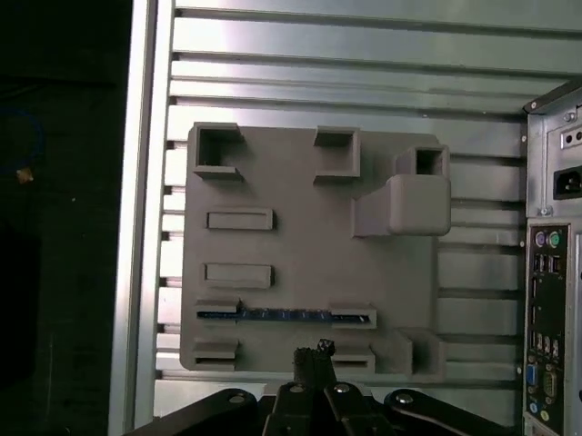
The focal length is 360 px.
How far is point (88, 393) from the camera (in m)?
1.09
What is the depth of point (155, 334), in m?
0.31
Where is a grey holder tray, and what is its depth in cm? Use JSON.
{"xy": [294, 262], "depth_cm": 30.5}
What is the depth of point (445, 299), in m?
0.31
